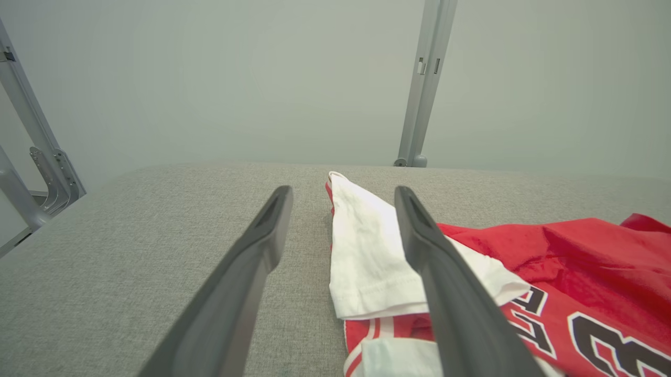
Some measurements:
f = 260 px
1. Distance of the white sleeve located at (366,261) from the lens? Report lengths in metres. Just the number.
0.184
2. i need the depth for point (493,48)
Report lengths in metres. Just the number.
0.598
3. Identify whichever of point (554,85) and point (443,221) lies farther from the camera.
point (554,85)
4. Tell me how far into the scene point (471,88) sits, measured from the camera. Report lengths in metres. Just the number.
0.648
